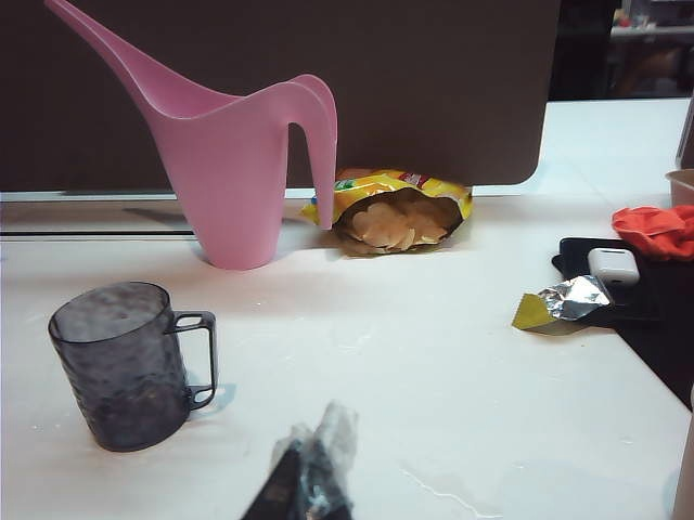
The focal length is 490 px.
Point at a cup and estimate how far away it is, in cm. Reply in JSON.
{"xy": [114, 338], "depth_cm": 31.0}
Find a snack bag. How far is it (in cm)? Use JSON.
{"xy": [388, 210], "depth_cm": 63.7}
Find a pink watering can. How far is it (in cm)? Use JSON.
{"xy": [222, 143], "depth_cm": 49.8}
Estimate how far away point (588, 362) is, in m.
0.416
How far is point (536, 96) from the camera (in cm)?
67.6
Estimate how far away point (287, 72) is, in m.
0.688
